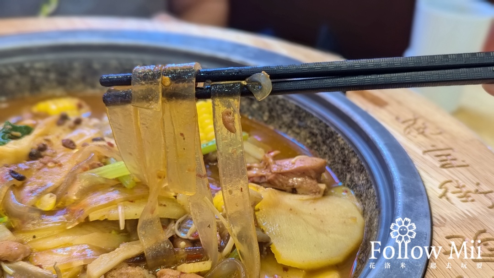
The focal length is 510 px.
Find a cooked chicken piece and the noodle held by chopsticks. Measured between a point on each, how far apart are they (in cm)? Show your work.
Cooked chicken piece: pixel (289, 174), depth: about 29.4 cm
Noodle held by chopsticks: pixel (188, 141), depth: about 23.9 cm
Gap across the image: about 5.6 cm
Depth gap = 29.4 - 23.9 = 5.5 cm
Total distance = sqrt(gap across the image^2 + depth gap^2) = sqrt(5.6^2 + 5.5^2) = 7.8 cm
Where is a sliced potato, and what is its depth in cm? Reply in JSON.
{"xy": [309, 228], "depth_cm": 27.0}
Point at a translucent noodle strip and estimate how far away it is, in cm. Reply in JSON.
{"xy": [151, 164], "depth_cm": 25.0}
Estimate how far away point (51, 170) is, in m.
0.28
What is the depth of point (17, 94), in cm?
40.5
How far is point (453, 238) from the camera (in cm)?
23.6
